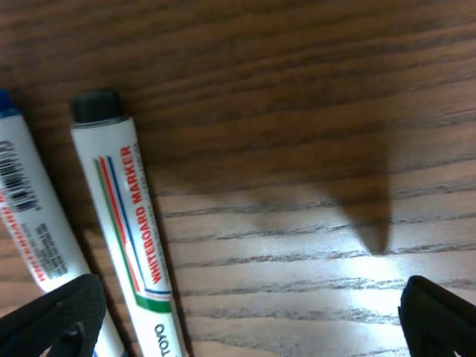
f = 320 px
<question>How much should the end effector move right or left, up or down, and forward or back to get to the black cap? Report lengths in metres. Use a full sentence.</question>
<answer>Relative to the jaws and in their own frame, the black cap is 0.039 metres left, 0.053 metres up and 0.013 metres forward.</answer>
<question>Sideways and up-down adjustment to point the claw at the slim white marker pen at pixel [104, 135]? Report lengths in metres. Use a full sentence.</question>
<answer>Aligning the claw with the slim white marker pen at pixel [104, 135] in the gripper's frame takes 0.036 metres left and 0.046 metres up.</answer>
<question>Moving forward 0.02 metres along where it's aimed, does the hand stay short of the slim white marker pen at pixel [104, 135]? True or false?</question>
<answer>false</answer>
